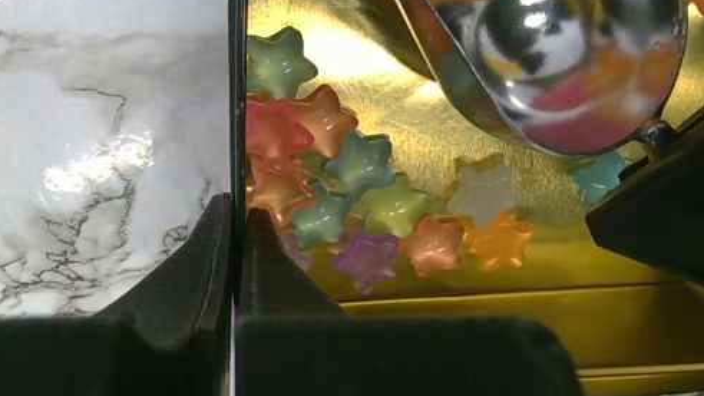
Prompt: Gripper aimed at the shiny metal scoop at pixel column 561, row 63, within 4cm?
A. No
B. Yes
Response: A

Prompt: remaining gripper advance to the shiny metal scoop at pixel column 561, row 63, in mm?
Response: 23mm.

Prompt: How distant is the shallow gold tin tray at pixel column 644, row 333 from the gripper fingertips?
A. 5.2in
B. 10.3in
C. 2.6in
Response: A

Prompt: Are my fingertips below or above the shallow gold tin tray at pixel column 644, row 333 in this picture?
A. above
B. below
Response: A

